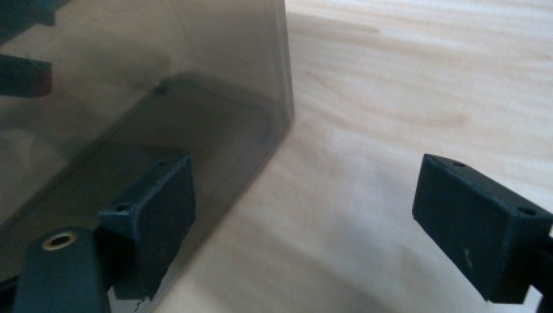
Q1. Say whether point [407, 140] is located less than 8 centimetres from the camera that shot this.
A. No
B. Yes
A1. A

Q2. Which has the larger distance to the camera, the table located at [418, 84] or point [158, 202]?
A. the table located at [418, 84]
B. point [158, 202]
A2. A

Q3. Taking 9 centimetres as the threshold, is point [487, 107] beyond it from the camera?
A. Yes
B. No
A3. A

Q4. Where along the depth axis is point [355, 213], counting from the camera?
A. 60.4 centimetres
B. 13.2 centimetres
C. 28.2 centimetres
A4. B

Q5. please estimate depth for point [352, 211]
A. 4.2 centimetres
B. 7.5 centimetres
C. 13.3 centimetres
D. 2.4 centimetres
A5. C

Q6. Depth to point [359, 260], please.
A. 29.3 centimetres
B. 18.7 centimetres
C. 12.0 centimetres
D. 45.7 centimetres
A6. C

Q7. How much distance separates the camera from point [331, 171]?
A. 25.7 centimetres
B. 45.1 centimetres
C. 14.7 centimetres
A7. C

Q8. What's the distance between the table located at [418, 84] and point [407, 140]?
A. 34.7 centimetres
B. 4.3 centimetres
C. 17.3 centimetres
D. 8.6 centimetres
A8. B

